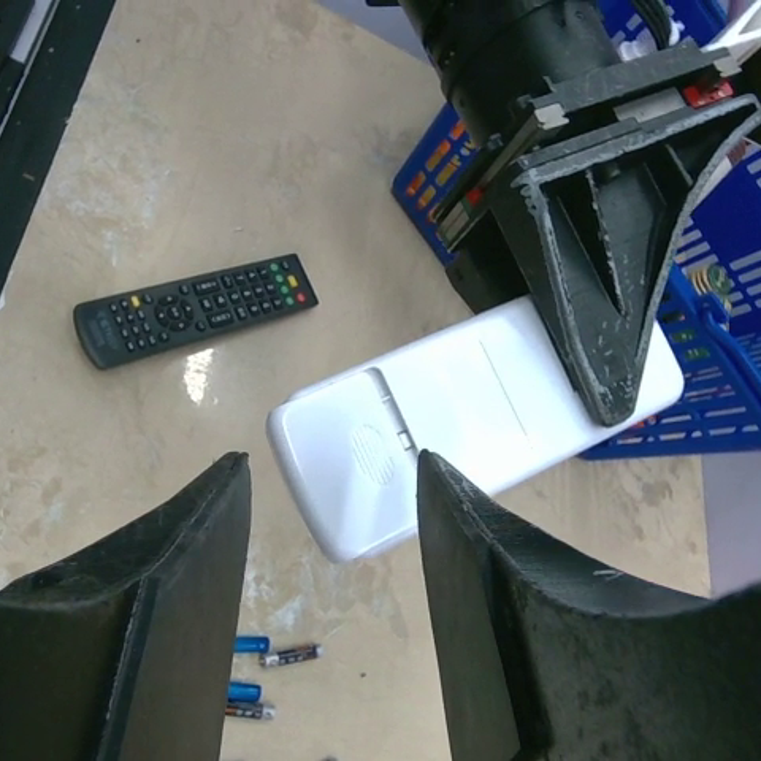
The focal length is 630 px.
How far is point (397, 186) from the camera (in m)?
0.575
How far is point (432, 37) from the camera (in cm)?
23.0
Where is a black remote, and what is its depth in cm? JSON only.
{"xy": [130, 325], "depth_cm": 41.8}
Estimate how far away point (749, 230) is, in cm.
60.6
